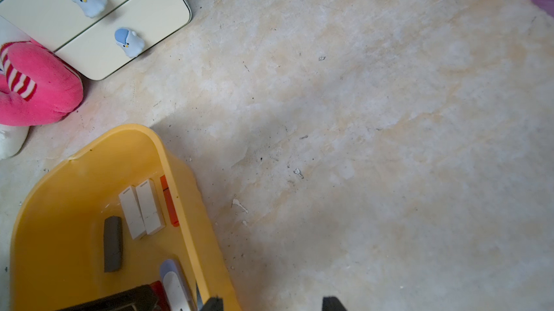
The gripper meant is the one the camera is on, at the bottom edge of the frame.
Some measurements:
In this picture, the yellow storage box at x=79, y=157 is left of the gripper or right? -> That's left.
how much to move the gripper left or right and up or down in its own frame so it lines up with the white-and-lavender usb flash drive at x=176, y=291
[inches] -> The gripper should go 3.1 inches left and 3.1 inches down.
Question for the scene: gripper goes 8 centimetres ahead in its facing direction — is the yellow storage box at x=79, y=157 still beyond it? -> Yep.
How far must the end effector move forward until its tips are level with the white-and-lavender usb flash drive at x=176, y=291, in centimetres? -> Roughly 7.2 centimetres ahead of the tips.
